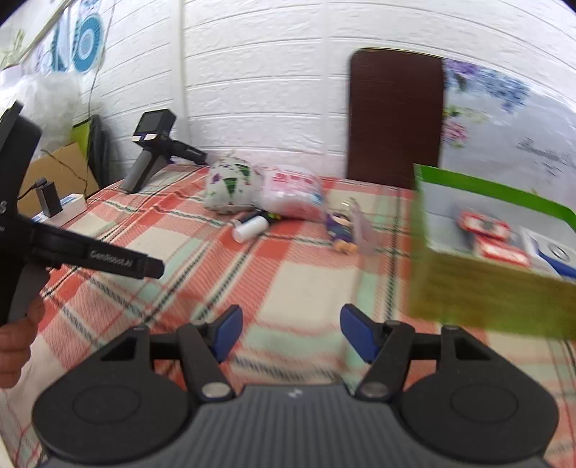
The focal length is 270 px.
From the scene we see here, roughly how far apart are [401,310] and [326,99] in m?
0.39

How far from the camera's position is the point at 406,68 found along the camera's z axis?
339mm

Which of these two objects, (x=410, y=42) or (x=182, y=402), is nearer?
(x=182, y=402)

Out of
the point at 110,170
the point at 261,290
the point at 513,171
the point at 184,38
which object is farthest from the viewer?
the point at 110,170

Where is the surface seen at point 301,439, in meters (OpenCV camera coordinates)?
(0.001, 0.036, 0.041)

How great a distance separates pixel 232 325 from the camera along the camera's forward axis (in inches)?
4.56

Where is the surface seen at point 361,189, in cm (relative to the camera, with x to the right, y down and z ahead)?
(10.8, -9.6, 42.0)

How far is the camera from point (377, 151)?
0.43 metres

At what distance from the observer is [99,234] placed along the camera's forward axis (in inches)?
12.51

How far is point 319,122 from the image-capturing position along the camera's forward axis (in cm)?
45.5

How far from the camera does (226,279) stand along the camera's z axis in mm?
239

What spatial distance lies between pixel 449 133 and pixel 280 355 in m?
0.42

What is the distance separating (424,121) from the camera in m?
0.37

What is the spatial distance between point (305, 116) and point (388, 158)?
0.17m

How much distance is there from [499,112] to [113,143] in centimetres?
95.5

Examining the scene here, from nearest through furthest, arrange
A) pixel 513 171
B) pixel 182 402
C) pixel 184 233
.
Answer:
pixel 182 402, pixel 184 233, pixel 513 171

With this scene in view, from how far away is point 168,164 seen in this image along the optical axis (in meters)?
0.57

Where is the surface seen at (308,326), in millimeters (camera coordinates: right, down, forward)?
(10, 57, 192)

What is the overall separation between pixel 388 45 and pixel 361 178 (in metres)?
0.26

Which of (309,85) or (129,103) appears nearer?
(309,85)

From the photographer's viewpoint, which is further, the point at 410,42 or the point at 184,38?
the point at 184,38

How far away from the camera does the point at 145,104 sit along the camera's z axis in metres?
0.54

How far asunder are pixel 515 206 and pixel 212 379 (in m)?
0.40
